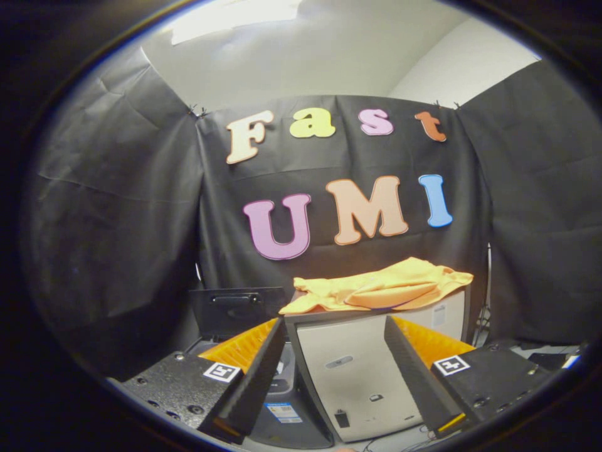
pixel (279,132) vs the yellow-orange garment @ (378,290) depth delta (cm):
64.2
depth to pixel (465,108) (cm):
92.6
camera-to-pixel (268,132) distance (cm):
95.4
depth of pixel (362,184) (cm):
89.4
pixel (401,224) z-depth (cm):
82.8
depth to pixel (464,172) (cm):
88.7
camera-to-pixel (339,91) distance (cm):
181.6
